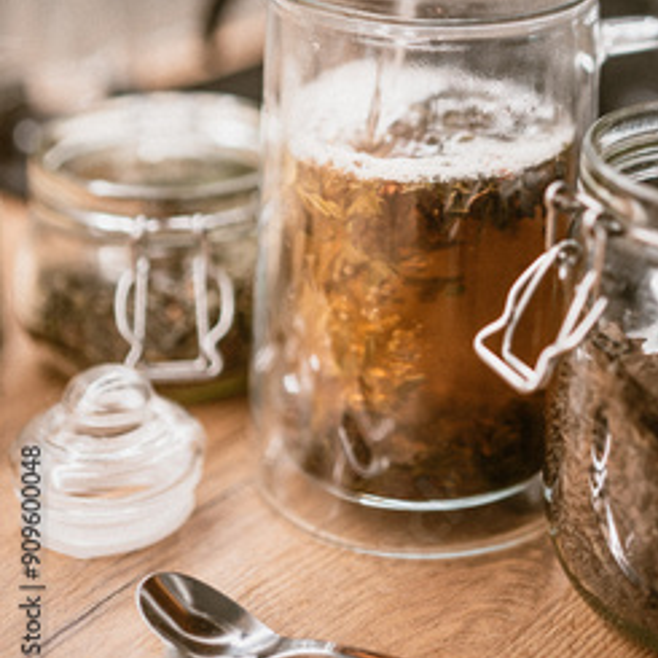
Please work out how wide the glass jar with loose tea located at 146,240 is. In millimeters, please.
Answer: 79 mm
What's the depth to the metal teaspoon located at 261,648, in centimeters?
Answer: 49.6 cm
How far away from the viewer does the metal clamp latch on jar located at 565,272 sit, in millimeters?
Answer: 499 mm
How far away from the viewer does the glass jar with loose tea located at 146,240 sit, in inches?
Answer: 23.4 in
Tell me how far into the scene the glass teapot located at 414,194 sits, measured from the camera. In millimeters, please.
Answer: 512 mm
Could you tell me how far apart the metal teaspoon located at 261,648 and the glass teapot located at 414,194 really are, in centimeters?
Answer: 11.3 cm
